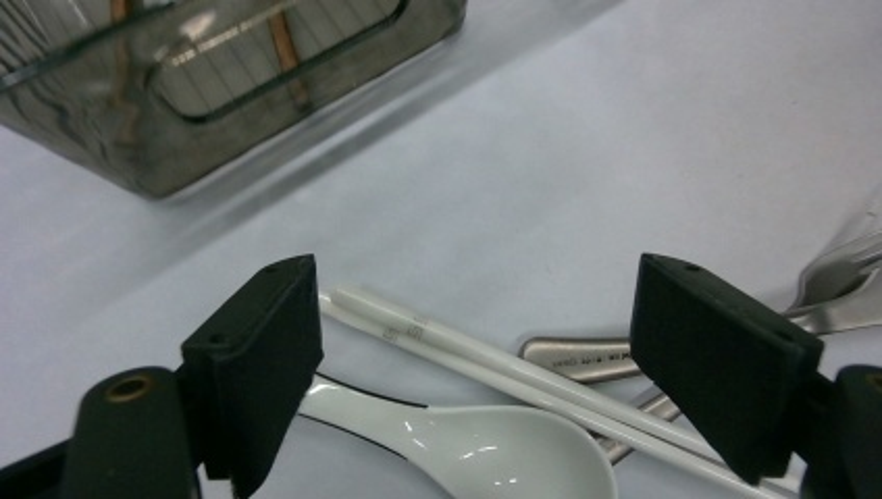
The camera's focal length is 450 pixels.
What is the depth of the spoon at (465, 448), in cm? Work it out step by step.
Actual size ≈ 9.3 cm
Edges: (343, 429), (610, 471)
Apparent size = √((610 − 343)² + (471 − 429)²) = 270 px
Distance from the camera = focal length × actual size / apparent size = 450 × 9.3 / 270 = 15.5 cm
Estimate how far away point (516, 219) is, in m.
0.180
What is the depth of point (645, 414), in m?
0.168
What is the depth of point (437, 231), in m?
0.178
